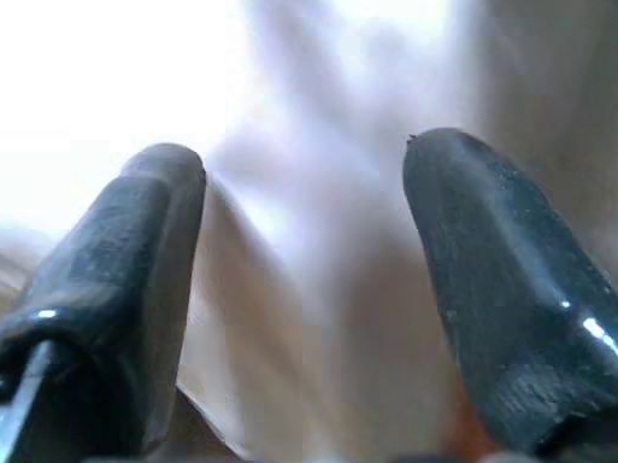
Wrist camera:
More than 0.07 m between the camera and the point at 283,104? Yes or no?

yes

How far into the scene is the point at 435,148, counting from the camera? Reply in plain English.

Its depth is about 0.084 m.

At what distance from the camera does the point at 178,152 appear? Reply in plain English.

Approximately 0.086 m.

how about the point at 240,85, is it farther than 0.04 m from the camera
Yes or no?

yes

